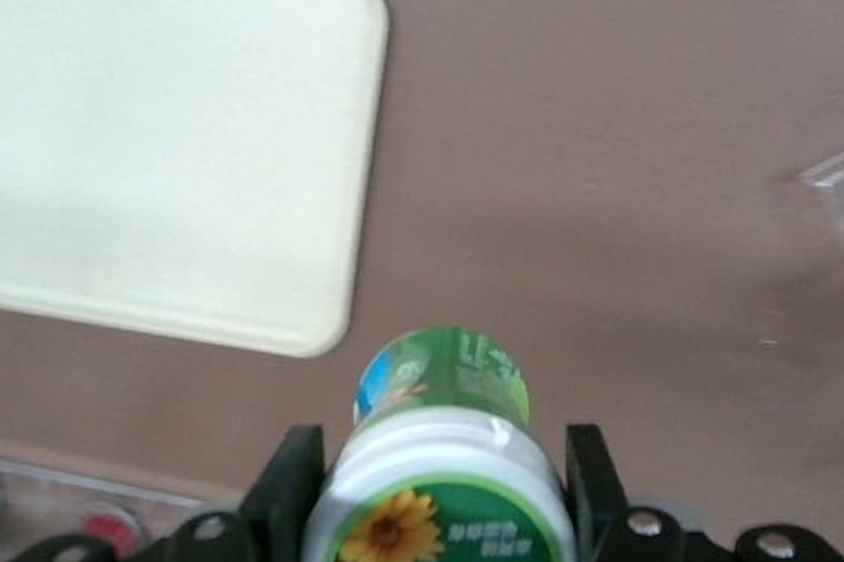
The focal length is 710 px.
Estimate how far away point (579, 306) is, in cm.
50.7
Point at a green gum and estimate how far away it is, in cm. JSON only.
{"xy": [439, 480], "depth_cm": 13.3}
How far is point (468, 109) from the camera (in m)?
0.475
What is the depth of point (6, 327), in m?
0.509
